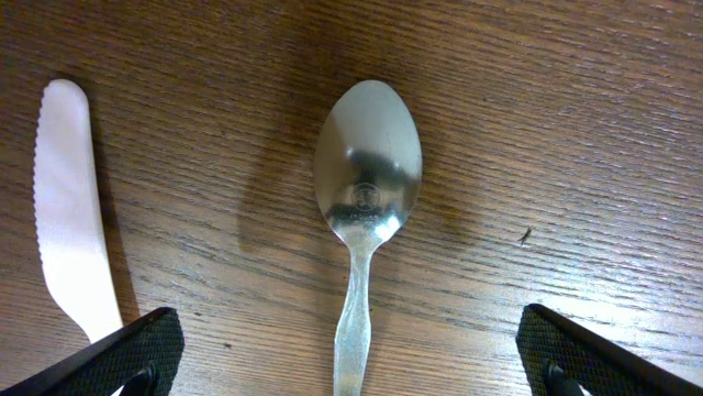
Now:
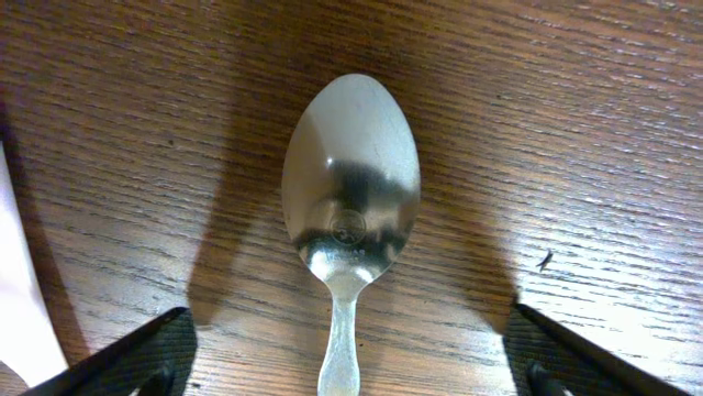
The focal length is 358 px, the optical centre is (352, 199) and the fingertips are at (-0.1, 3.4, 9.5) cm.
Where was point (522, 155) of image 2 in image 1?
[504, 147]
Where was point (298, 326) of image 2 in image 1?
[318, 291]
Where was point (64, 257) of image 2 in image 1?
[128, 229]
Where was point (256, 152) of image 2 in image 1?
[290, 141]
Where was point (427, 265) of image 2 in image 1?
[427, 238]
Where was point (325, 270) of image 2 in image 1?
[347, 232]
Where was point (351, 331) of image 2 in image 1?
[365, 288]
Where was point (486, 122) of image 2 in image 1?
[474, 119]
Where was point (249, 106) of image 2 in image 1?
[287, 104]
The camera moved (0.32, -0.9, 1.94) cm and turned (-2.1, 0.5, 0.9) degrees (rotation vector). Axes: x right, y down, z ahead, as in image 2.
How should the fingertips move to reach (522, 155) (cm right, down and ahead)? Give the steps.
In image 1: (504, 147)
Lens distortion: small
Corrected for the turn = (504, 147) rotated by (2.1, -0.5, -0.9) degrees = (500, 131)
Disparity in y = 131 − 155 = -24 px
Pixels from centre = 131 − 199 = -68 px
Depth = (focal length × move down − pixels from centre × move ahead) ÷ disparity = (358 × (-0.9) − (-68) × 1.94) ÷ (-24) = (-322.2 − (-131.92)) ÷ (-24) = -190.28 ÷ (-24) = 7.9 cm
Right of the camera = (x − centre x) × depth ÷ focal length = (522 − 352) × 7.9 ÷ 358 = 3.8 cm
Down from the camera = (y − centre y) × depth ÷ focal length = (155 − 199) × 7.9 ÷ 358 = -1.0 cm
Offset = (right, down, depth) − fingertips = (3.8, -1.0, 7.9) − (-0.1, 3.4, 9.5) = (3.9, -4.4, -1.6) cm
Between the fingers? no
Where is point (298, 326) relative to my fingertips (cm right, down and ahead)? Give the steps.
In image 1: (318, 291)
Lens distortion: small
Corrected for the turn = (318, 291) rotated by (2.1, -0.5, -0.9) degrees = (316, 278)
Disparity in y = 278 − 326 = -48 px
Pixels from centre = 278 − 199 = 79 px
Depth = (focal length × move down − pixels from centre × move ahead) ÷ disparity = (358 × (-0.9) − 79 × 1.94) ÷ (-48) = (-322.2 − 153.26) ÷ (-48) = -475.46 ÷ (-48) = 9.9 cm
Right of the camera = (x − centre x) × depth ÷ focal length = (298 − 352) × 9.9 ÷ 358 = -1.5 cm
Down from the camera = (y − centre y) × depth ÷ focal length = (326 − 199) × 9.9 ÷ 358 = 3.5 cm
Offset = (right, down, depth) − fingertips = (-1.5, 3.5, 9.9) − (-0.1, 3.4, 9.5) = (-1.4, 0.1, 0.4) cm
Between the fingers? yes
